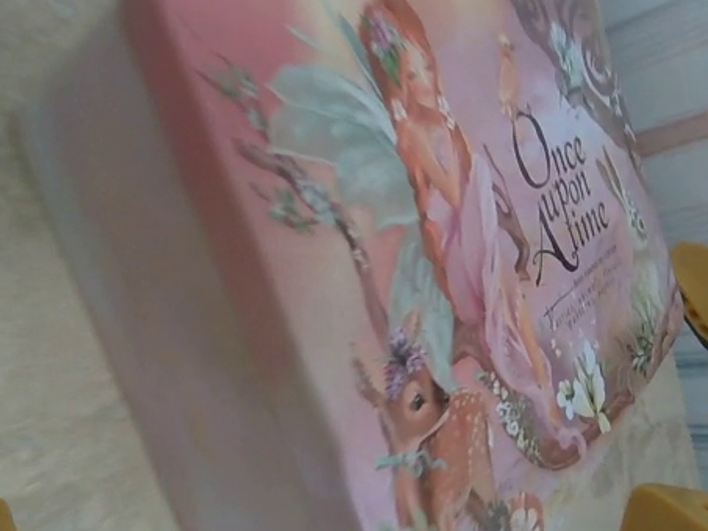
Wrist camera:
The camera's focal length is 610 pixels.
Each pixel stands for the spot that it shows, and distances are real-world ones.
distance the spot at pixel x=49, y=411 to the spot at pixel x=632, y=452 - 425 millimeters.
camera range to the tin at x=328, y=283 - 130 millimeters.
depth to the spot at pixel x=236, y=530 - 159 millimeters.
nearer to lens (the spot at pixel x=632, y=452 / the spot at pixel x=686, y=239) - The spot at pixel x=632, y=452.
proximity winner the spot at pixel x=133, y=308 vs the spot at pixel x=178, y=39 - The spot at pixel x=178, y=39.
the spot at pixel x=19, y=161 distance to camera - 168 millimeters.
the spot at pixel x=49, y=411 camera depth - 160 millimeters.
